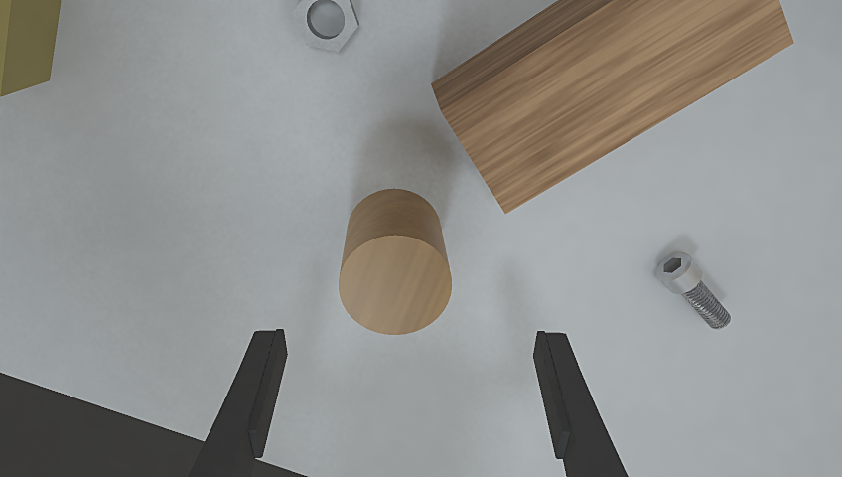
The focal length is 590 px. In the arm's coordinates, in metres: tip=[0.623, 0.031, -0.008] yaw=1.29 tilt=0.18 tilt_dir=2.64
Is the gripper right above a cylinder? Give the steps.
Cylinder: at (394, 263)
Going straight down, the gripper lands at: (405, 257)
Error right in the image ≈ -0.003 m
Error up in the image ≈ -0.003 m
Image right, in the arm's axes = (cos(yaw), sin(yaw)) = (cos(1.29), sin(1.29)) = (0.277, 0.961)
Image up, in the arm's axes = (-sin(yaw), cos(yaw)) = (-0.961, 0.277)
Move = error right · image right + error up · image up = -0.003 · (0.277, 0.961) + (-0.003) · (-0.961, 0.277) = (0.002, -0.004) m
Goal = tip + move = (0.623, 0.031) + (0.002, -0.004) = (0.625, 0.027) m
Distance to move = √(0.002² + (-0.004)²) = 0.004 m
Lined up (within 0.02 m)? 0.004 < 0.02, so yes
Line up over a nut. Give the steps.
Nut: at (318, 38)
Going straight down, the gripper lands at: (405, 257)
Error right in the image ≈ -0.029 m
Error up in the image ≈ 0.065 m
Image right, in the arm's axes = (cos(yaw), sin(yaw)) = (cos(1.29), sin(1.29)) = (0.277, 0.961)
Image up, in the arm's axes = (-sin(yaw), cos(yaw)) = (-0.961, 0.277)
Move = error right · image right + error up · image up = -0.029 · (0.277, 0.961) + 0.065 · (-0.961, 0.277) = (-0.070, -0.010) m
Goal = tip + move = (0.623, 0.031) + (-0.070, -0.010) = (0.553, 0.021) m
Distance to move = √((-0.070)² + (-0.010)²) = 0.071 m
Lined up before the move (within 0.02 m)? 0.071 ≥ 0.02, so no
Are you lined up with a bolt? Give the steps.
Bolt: at (690, 285)
Going straight down, the gripper lands at: (405, 257)
Error right in the image ≈ 0.118 m
Error up in the image ≈ -0.030 m
Image right, in the arm's axes = (cos(yaw), sin(yaw)) = (cos(1.29), sin(1.29)) = (0.277, 0.961)
Image up, in the arm's axes = (-sin(yaw), cos(yaw)) = (-0.961, 0.277)
Move = error right · image right + error up · image up = 0.118 · (0.277, 0.961) + (-0.030) · (-0.961, 0.277) = (0.062, 0.105) m
Goal = tip + move = (0.623, 0.031) + (0.062, 0.105) = (0.685, 0.136) m
Distance to move = √(0.062² + 0.105²) = 0.122 m
Lined up (within 0.02 m)? 0.122 ≥ 0.02, so no
